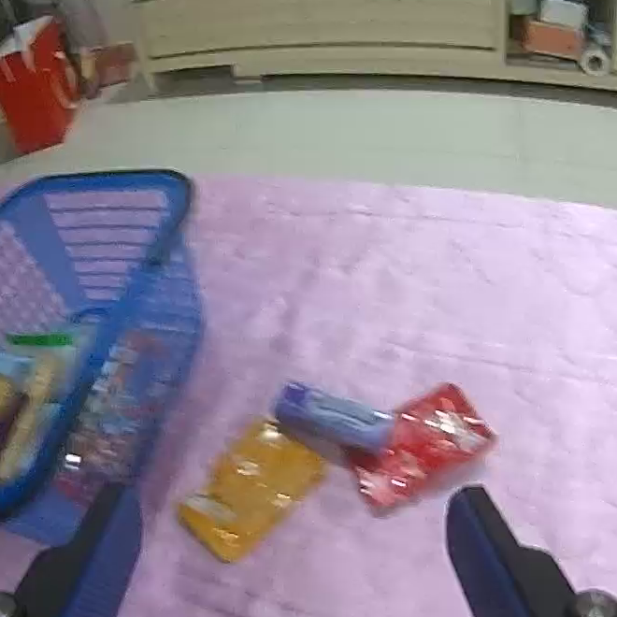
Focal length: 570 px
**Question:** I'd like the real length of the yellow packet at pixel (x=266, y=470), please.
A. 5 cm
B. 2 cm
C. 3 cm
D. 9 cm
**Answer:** D.

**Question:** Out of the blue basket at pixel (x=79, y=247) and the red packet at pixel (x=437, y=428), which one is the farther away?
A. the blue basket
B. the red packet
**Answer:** A.

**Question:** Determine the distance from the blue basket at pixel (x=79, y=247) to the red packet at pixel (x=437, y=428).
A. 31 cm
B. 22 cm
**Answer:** A.

